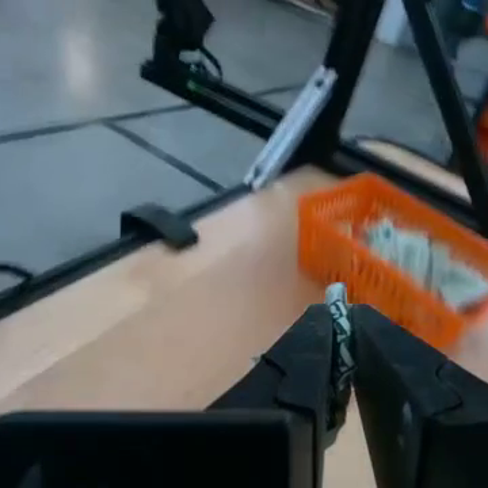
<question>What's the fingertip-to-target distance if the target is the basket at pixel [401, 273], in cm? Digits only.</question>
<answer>18.9</answer>
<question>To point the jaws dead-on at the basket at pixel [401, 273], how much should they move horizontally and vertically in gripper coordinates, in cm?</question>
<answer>5.9 to the right; 6.2 down</answer>
